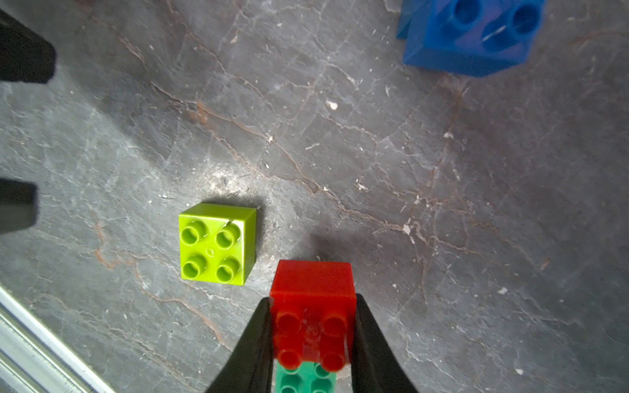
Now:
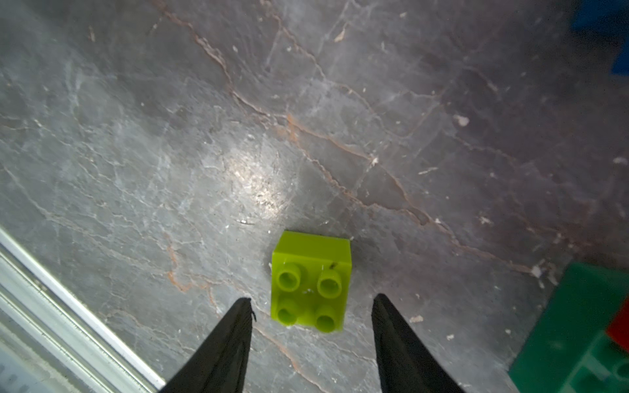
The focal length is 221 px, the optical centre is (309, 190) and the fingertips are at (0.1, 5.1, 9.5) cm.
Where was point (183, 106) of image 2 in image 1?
[108, 94]
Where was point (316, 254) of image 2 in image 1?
[217, 215]
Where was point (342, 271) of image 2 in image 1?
[236, 226]
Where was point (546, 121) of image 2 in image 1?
[392, 105]
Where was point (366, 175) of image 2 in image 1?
[265, 151]
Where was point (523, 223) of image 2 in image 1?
[390, 188]
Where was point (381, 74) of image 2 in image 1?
[268, 69]
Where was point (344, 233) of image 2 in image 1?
[251, 202]
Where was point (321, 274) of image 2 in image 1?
[218, 230]
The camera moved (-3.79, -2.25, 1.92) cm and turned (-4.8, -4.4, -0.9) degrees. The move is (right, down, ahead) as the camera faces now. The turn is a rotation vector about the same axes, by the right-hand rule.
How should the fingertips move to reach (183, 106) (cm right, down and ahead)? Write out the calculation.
Same point in image 1: (108, 94)
Lens distortion: small
Corrected for the turn = (108, 94) rotated by (4.8, 4.4, 0.9) degrees = (132, 75)
Parallax in x = 132 − 183 = -51 px
Pixels from centre = 132 − 309 = -177 px
Depth = (focal length × move right − pixels from centre × move ahead) / parallax = (221 × (-3.79) − (-177) × 1.92) / (-51) = (-837.59 − (-339.84)) / (-51) = -497.75 / (-51) = 9.8 cm
Right of the camera ≈ -5.6 cm
Down from the camera ≈ -3.5 cm
Offset = (right, down, depth) − fingertips = (-5.6, -3.5, 9.8) − (0.1, 5.1, 9.5) = (-5.7, -8.6, 0.3) cm
Between the fingers? no
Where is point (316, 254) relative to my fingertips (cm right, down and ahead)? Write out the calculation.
Same point in image 1: (217, 215)
Lens distortion: small
Corrected for the turn = (217, 215) rotated by (4.8, 4.4, 0.9) degrees = (237, 195)
Parallax in x = 237 − 316 = -79 px
Pixels from centre = 237 − 309 = -72 px
Depth = (focal length × move right − pixels from centre × move ahead) / parallax = (221 × (-3.79) − (-72) × 1.92) / (-79) = (-837.59 − (-138.24)) / (-79) = -699.35 / (-79) = 8.9 cm
Right of the camera ≈ 0.3 cm
Down from the camera ≈ 2.4 cm
Offset = (right, down, depth) − fingertips = (0.3, 2.4, 8.9) − (0.1, 5.1, 9.5) = (0.2, -2.7, -0.6) cm
Between the fingers? no
